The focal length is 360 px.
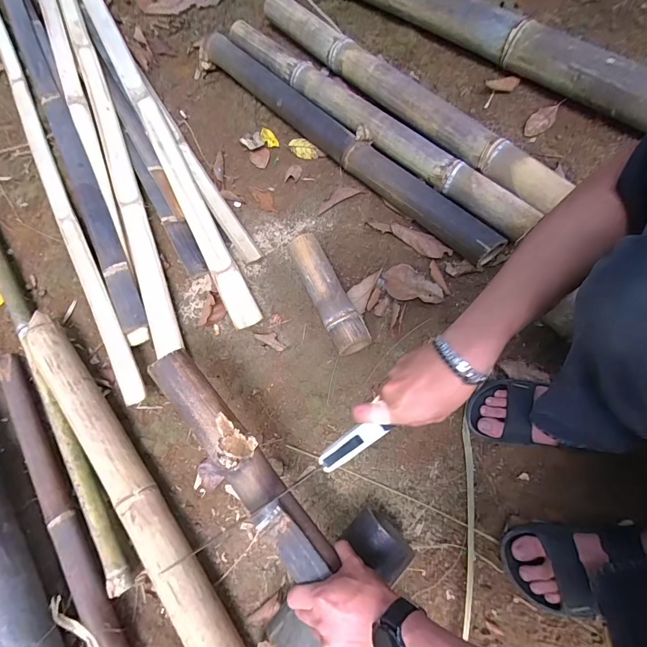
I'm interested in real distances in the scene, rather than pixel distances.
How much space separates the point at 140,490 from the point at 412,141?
814mm

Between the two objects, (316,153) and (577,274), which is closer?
(577,274)

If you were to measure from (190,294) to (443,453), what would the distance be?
578mm

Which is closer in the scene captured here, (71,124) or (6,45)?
(71,124)

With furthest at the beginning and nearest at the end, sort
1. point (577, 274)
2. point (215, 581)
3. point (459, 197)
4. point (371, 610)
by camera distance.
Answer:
point (459, 197) → point (215, 581) → point (371, 610) → point (577, 274)

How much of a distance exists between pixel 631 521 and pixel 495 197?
564 millimetres

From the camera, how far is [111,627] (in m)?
0.537

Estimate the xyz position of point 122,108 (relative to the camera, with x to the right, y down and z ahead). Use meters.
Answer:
(-0.507, -0.542, 0.906)

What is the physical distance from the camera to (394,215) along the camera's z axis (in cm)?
76.9

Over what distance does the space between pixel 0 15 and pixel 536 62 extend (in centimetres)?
150.2

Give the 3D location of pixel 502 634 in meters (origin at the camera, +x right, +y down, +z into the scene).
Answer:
(0.257, 0.446, 0.516)

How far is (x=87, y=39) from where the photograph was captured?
990mm

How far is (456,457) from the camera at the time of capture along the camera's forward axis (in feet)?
1.972

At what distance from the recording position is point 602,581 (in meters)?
0.426

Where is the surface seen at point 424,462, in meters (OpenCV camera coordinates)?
(0.171, 0.236, 0.608)

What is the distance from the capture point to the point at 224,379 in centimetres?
69.3

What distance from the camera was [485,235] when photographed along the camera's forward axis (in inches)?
26.00

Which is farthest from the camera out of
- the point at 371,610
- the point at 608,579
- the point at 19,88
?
the point at 19,88

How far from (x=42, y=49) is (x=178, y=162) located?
1.851 ft

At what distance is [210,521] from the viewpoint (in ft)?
2.036

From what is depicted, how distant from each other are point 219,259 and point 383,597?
0.630m

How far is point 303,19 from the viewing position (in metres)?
0.894

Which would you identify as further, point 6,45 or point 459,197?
point 6,45
